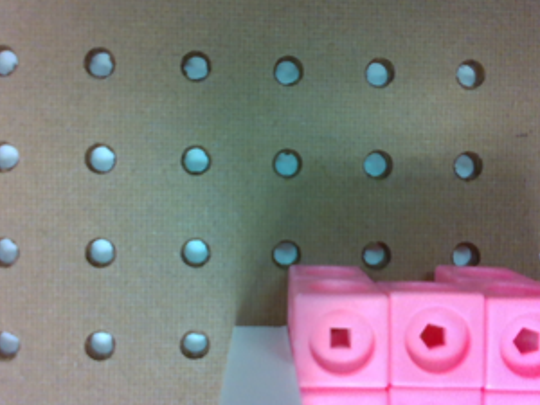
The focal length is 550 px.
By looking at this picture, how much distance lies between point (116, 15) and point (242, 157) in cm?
5.1

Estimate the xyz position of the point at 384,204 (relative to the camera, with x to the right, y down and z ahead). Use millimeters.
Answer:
(32, 1, 155)

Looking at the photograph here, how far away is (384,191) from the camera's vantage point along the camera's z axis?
0.155 m

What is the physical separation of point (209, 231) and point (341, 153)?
0.139 feet

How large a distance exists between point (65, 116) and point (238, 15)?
0.054 m

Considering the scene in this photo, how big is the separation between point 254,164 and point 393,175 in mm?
39

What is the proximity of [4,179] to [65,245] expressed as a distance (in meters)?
0.024

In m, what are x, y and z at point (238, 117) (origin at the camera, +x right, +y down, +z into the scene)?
(-0.009, -0.023, 0.152)

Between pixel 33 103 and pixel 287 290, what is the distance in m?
0.085

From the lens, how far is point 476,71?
0.513ft

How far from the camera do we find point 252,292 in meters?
0.154

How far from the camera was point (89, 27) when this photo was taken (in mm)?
149

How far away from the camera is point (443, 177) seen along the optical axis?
15.5cm

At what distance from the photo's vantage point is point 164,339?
0.505ft

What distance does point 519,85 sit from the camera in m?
0.155

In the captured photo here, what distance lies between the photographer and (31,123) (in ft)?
0.491

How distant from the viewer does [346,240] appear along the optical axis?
0.155m

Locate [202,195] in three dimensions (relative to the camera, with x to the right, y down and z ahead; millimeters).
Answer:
(-19, -2, 152)
